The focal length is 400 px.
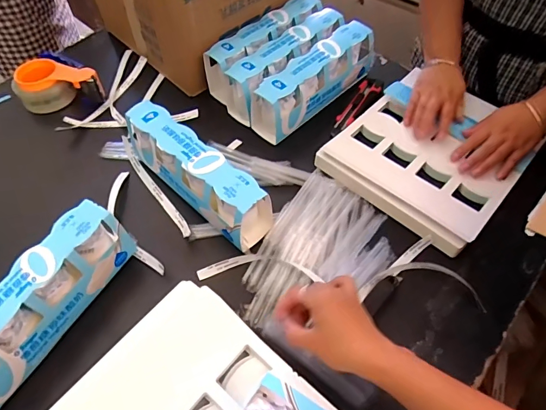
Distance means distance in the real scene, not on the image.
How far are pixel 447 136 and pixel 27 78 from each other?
2.496 ft

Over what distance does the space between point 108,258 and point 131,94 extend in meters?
0.39

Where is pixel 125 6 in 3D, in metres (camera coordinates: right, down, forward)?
(-0.279, -0.375, 0.757)

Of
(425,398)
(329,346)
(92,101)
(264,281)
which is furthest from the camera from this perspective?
(92,101)

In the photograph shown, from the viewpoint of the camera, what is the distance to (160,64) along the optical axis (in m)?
0.80

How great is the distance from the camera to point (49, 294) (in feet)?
1.59

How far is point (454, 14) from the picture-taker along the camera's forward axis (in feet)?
2.23

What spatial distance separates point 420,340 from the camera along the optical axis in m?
0.52

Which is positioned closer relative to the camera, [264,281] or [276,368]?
[276,368]

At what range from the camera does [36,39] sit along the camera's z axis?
109.3 cm

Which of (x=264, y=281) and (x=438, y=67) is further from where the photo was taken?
(x=438, y=67)

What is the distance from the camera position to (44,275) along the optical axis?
474mm

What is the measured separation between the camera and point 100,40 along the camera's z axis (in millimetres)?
903

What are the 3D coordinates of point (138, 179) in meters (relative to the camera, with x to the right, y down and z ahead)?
(-0.227, -0.043, 0.675)

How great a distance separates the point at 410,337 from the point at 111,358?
14.62 inches

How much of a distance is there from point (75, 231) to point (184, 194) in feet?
0.55

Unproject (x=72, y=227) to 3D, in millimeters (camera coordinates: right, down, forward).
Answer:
(-254, 29, 509)

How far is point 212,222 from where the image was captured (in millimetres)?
601

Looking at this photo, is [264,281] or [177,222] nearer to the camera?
[264,281]

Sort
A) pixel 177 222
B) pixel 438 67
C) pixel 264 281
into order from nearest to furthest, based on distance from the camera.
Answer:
pixel 264 281 → pixel 177 222 → pixel 438 67

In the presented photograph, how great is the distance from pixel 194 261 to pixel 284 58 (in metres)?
0.38

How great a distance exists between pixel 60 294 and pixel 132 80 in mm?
475

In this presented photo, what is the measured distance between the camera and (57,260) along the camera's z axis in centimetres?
48.4
